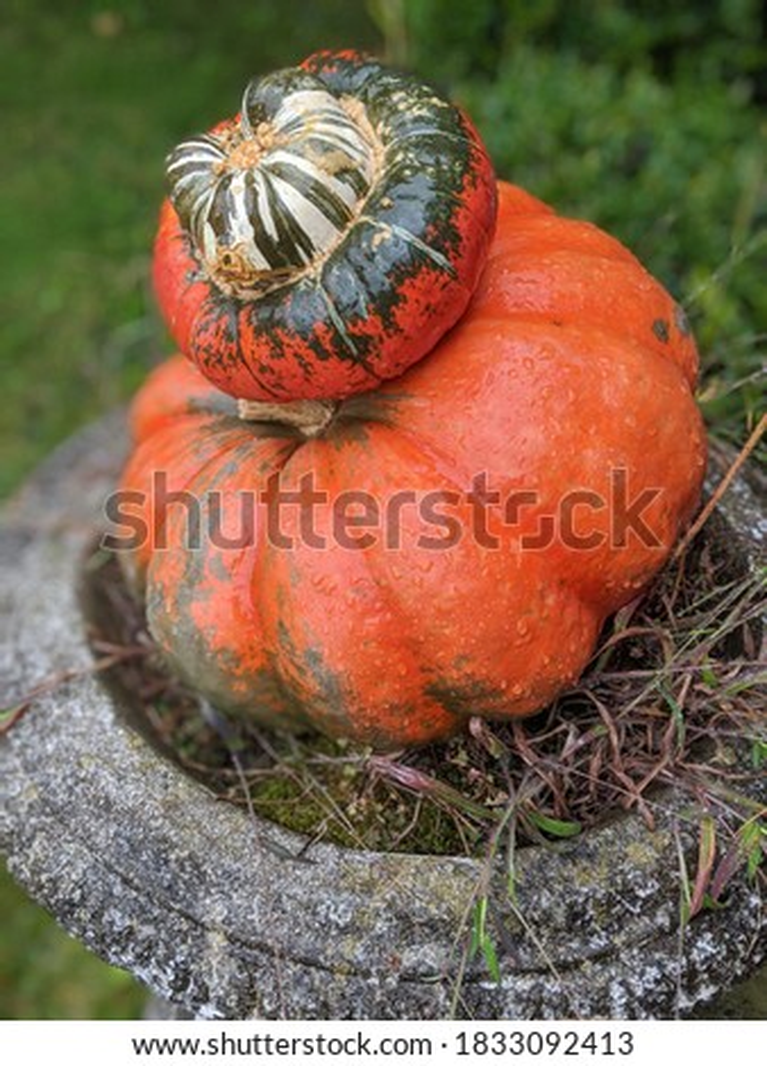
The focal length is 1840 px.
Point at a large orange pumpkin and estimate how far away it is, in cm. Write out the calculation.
Pixel: (427, 502)
Opposite edges: (169, 656), (695, 352)
Size in the image = √((695 - 169)² + (656 - 352)²) = 608 px
Physical size ≈ 28.5 cm
Depth = focal length × physical size / size in the image = 1840 × 28.5 / 608 = 86.2 cm
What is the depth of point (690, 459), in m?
0.874
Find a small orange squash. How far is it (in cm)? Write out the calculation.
Pixel: (323, 230)
Opposite edges: (200, 366), (441, 98)
Size in the image = √((441 - 200)² + (366 - 98)²) = 360 px
Physical size ≈ 16.5 cm
Depth = focal length × physical size / size in the image = 1840 × 16.5 / 360 = 84.3 cm
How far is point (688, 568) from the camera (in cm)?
94.9
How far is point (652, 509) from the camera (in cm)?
86.2
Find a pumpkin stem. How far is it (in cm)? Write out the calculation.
Pixel: (291, 413)
Opposite edges: (239, 409), (332, 416)
Size in the image = √((332 - 239)² + (416 - 409)²) = 93 px
Physical size ≈ 4.6 cm
Depth = focal length × physical size / size in the image = 1840 × 4.6 / 93 = 91.0 cm
